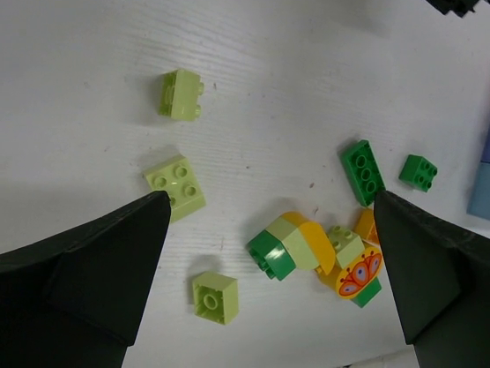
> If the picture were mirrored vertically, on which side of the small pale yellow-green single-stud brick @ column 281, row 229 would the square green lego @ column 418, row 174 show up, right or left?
right
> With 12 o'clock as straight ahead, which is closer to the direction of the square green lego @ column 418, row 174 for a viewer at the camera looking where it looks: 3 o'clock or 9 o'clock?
3 o'clock
